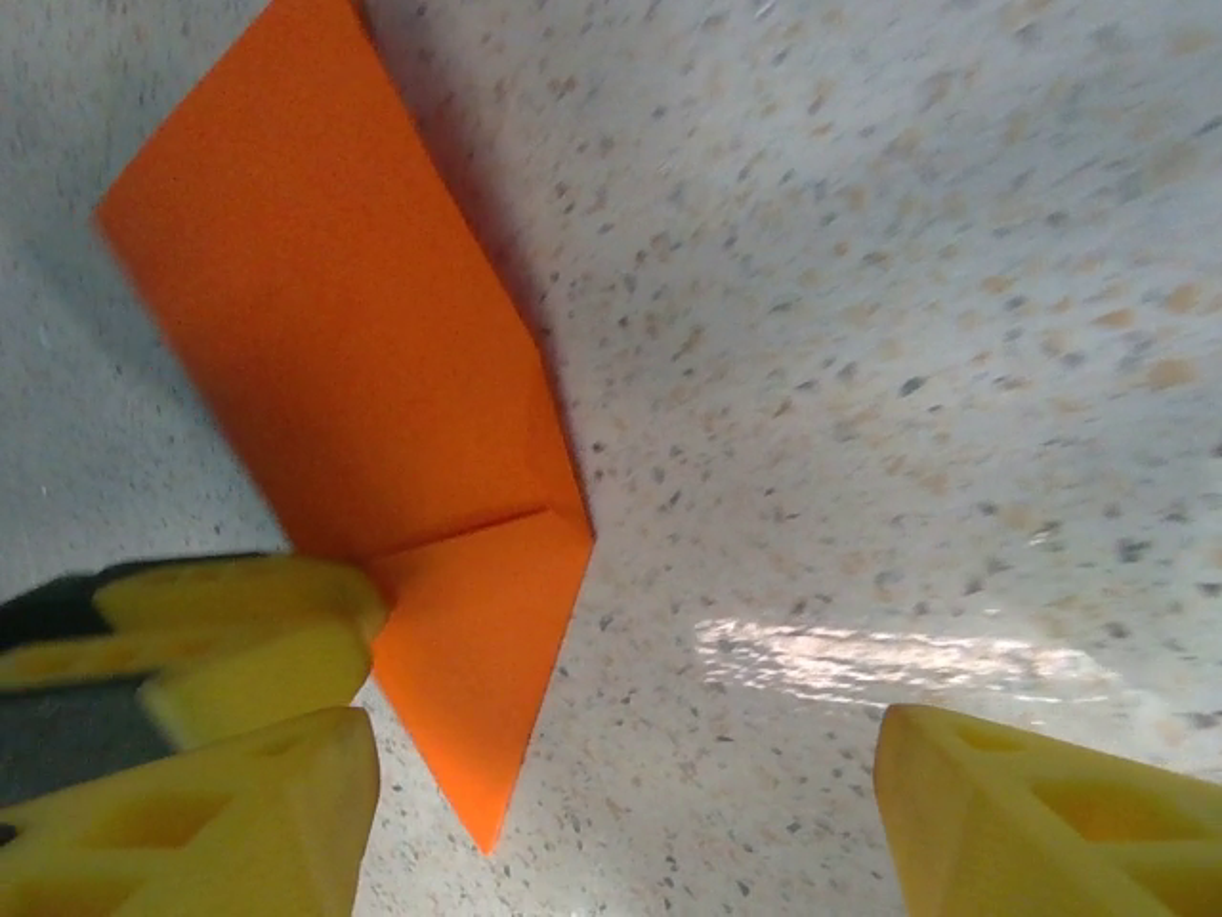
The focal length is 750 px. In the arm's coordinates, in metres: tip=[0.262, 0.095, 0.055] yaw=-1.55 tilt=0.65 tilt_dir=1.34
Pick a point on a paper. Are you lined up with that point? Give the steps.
Paper: at (363, 383)
Where the gripper would land if lowered vertically: (787, 598)
Offset right in the image ≈ -0.100 m
Offset up in the image ≈ 0.029 m
Image right, in the arm's axes = (cos(yaw), sin(yaw)) = (cos(-1.55), sin(-1.55)) = (0.021, -1.000)
Image up, in the arm's axes = (-sin(yaw), cos(yaw)) = (1.000, 0.021)
Move = offset right × image right + offset up × image up = -0.100 × (0.021, -1.000) + 0.029 × (1.000, 0.021) = (0.027, 0.101) m
Goal = tip + move = (0.262, 0.095) + (0.027, 0.101) = (0.289, 0.196) m
Length of the move = √(0.027² + 0.101²) = 0.105 m
Lined up (within 0.02 m)? 0.105 ≥ 0.02, so no
